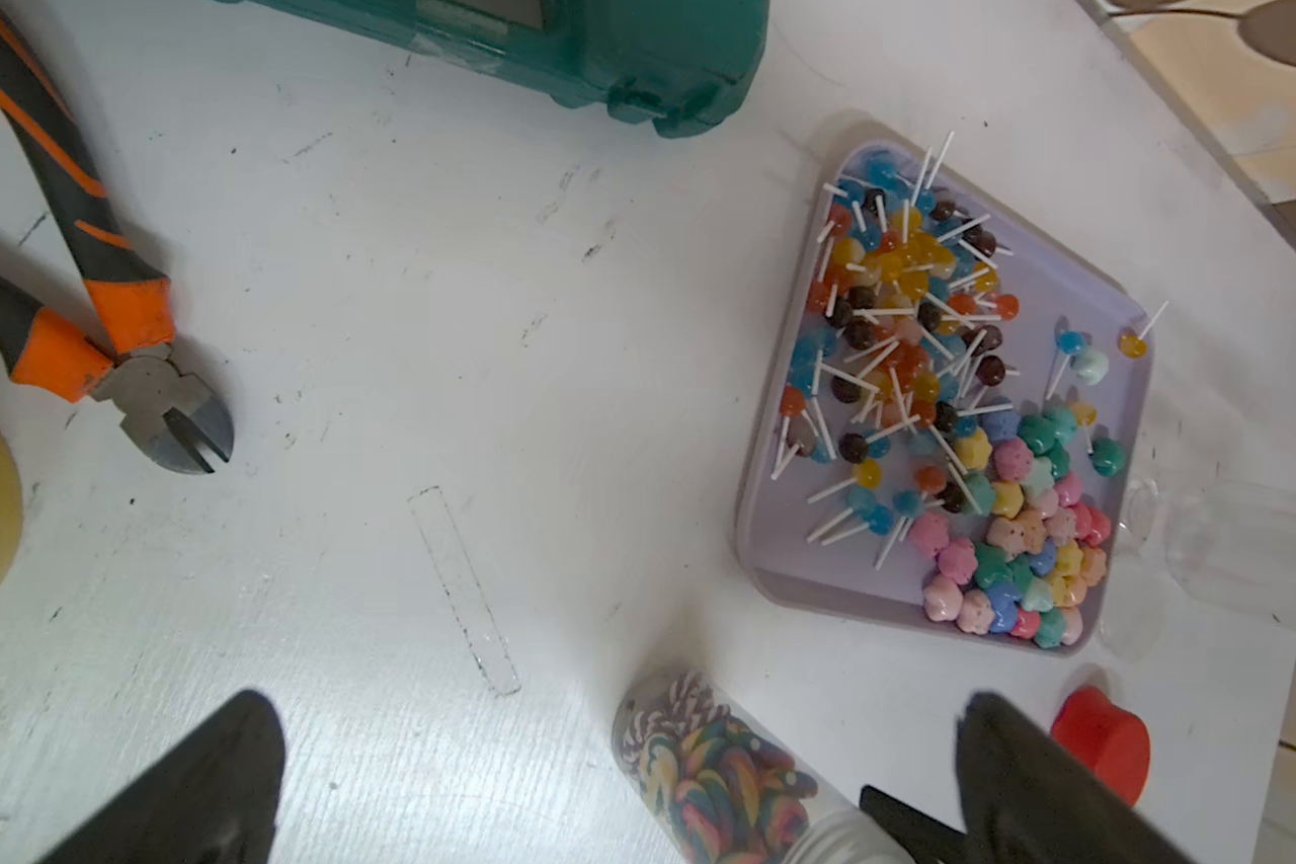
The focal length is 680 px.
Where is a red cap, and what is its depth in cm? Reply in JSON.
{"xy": [1106, 737], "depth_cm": 43.5}
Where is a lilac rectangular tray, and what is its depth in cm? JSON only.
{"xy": [809, 577], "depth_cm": 34.8}
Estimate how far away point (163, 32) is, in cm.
21.5
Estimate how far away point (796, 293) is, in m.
0.33
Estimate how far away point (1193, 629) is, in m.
0.54
